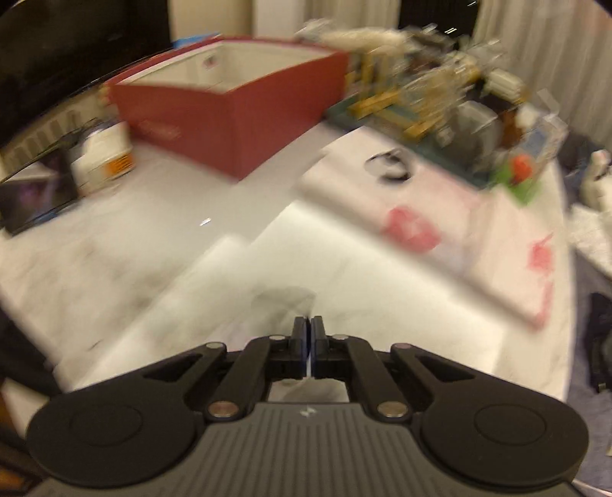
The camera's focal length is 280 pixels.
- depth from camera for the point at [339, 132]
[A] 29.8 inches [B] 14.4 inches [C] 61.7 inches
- [B]
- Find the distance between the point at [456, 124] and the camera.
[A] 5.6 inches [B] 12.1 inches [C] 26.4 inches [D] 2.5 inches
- [B]
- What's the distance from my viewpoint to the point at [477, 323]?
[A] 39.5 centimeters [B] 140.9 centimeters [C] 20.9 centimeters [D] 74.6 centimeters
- [C]
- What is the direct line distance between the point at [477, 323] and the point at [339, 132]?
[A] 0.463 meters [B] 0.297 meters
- [B]
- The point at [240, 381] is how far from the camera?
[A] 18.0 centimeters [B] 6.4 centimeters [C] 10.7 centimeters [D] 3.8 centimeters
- [B]
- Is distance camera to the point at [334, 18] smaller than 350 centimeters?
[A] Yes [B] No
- [A]
